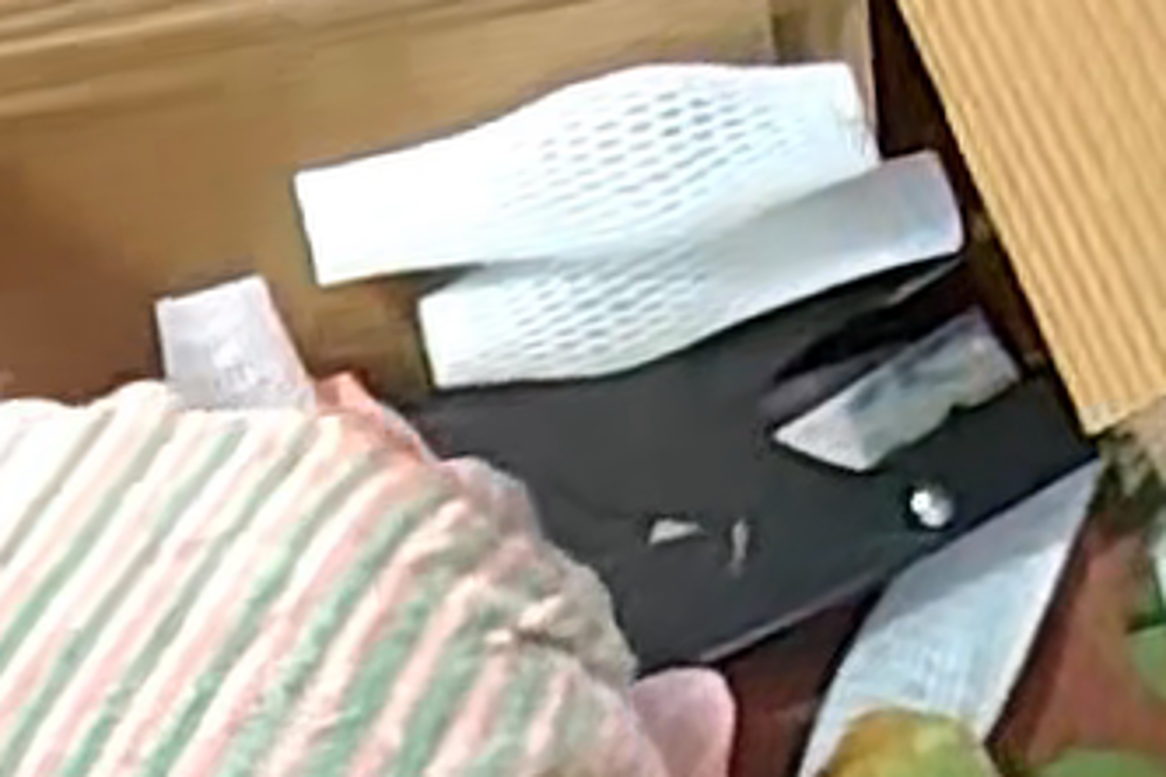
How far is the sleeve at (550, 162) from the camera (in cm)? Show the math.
Edge pixels: (309, 247), (864, 99)
Physical size: about 9.0 cm
Size in the image = sqrt((864 - 309)^2 + (247 - 99)^2) = 574 px
Focal length: about 2540 px
Depth = focal length * physical size / size in the image = 2540 * 9.0 / 574 = 39.8 cm
